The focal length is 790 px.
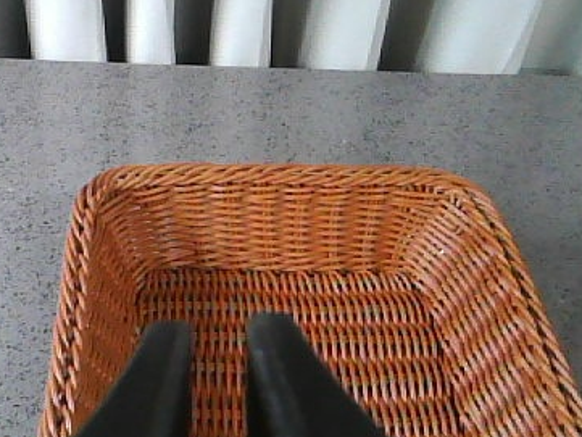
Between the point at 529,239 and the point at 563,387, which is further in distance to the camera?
the point at 529,239

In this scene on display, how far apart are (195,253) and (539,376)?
0.663 ft

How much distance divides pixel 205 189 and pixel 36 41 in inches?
10.68

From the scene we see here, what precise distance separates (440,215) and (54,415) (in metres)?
0.252

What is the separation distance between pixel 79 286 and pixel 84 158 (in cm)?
18.1

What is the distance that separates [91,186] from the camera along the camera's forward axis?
0.442 m

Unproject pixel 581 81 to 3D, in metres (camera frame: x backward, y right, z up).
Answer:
(-0.702, 0.251, 0.120)

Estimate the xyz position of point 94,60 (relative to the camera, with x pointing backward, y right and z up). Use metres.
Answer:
(-0.644, -0.164, 0.132)

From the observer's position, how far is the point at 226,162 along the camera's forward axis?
0.573m

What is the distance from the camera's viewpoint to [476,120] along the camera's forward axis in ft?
2.124

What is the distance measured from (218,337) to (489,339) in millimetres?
145

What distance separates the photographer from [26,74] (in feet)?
2.017

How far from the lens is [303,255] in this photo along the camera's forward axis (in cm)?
48.7

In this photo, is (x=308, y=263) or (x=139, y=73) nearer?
(x=308, y=263)

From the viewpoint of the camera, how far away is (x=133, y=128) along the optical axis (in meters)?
0.586

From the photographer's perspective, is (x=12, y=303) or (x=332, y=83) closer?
(x=12, y=303)

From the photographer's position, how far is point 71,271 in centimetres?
40.1

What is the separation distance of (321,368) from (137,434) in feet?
0.079

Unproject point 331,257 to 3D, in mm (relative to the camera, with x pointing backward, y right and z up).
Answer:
(-489, 24, -24)

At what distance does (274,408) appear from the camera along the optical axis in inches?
3.46

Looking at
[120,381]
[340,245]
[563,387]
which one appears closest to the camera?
[120,381]

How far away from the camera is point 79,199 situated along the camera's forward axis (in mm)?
436

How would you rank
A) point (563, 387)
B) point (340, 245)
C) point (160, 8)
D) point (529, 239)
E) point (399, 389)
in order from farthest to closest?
point (160, 8) > point (529, 239) > point (340, 245) > point (399, 389) > point (563, 387)
